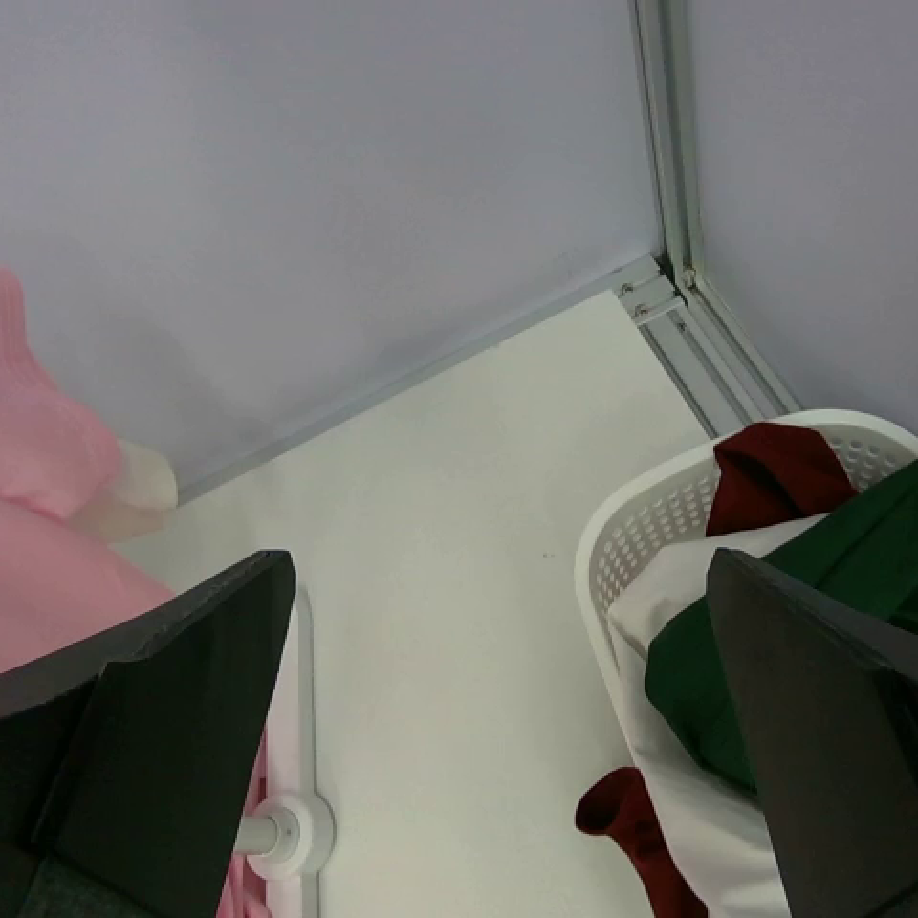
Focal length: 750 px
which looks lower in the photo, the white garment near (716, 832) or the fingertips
the white garment near (716, 832)
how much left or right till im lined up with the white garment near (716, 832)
right: 10.8cm
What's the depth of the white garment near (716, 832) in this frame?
37.3cm
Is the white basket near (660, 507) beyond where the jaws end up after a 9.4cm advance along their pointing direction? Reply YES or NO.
YES
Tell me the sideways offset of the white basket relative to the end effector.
right: 11.0cm
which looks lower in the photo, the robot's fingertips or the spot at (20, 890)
the spot at (20, 890)
